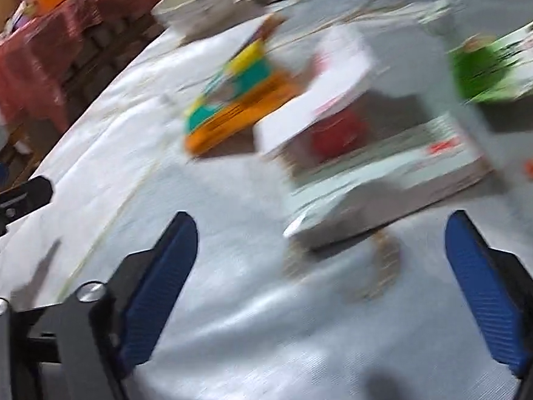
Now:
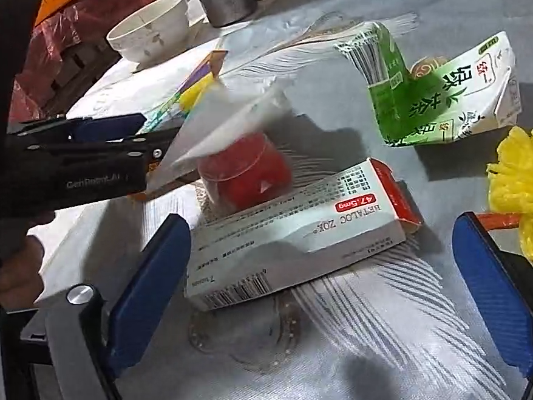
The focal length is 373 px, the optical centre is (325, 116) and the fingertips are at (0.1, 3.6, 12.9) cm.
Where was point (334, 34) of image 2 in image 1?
[386, 13]
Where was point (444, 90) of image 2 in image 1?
[500, 61]
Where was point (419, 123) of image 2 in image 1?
[483, 86]
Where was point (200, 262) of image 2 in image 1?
[297, 205]
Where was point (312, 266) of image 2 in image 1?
[407, 202]
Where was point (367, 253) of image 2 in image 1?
[453, 190]
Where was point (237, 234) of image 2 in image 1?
[333, 178]
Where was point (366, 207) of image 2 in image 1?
[450, 150]
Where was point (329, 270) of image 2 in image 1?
[422, 205]
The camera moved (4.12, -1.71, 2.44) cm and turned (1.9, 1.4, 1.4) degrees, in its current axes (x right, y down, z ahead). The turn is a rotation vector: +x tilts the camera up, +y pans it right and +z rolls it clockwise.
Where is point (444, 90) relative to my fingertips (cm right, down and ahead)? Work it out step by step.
In image 1: (500, 61)
Lens distortion: too large to triangulate
Estimated depth ≈ 18.5 cm
Right of the camera ≈ 6.1 cm
Down from the camera ≈ -1.3 cm
From the fingertips = (right, down, depth) - fingertips = (6.1, -1.3, 18.5) - (0.1, 3.6, 12.9) = (6.0, -4.9, 5.6) cm
Between the fingers? no
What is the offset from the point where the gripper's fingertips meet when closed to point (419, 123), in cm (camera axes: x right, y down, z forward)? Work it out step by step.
In image 1: (483, 86)
Lens distortion: too large to triangulate
Estimated depth ≈ 18.1 cm
Right of the camera = (x - centre x) × depth / focal length = (419 - 325) × 18.1 / 373 = 4.6 cm
Down from the camera = (y - centre y) × depth / focal length = (123 - 116) × 18.1 / 373 = 0.3 cm
From the fingertips = (right, down, depth) - fingertips = (4.6, 0.3, 18.1) - (0.1, 3.6, 12.9) = (4.5, -3.3, 5.2) cm
Between the fingers? no
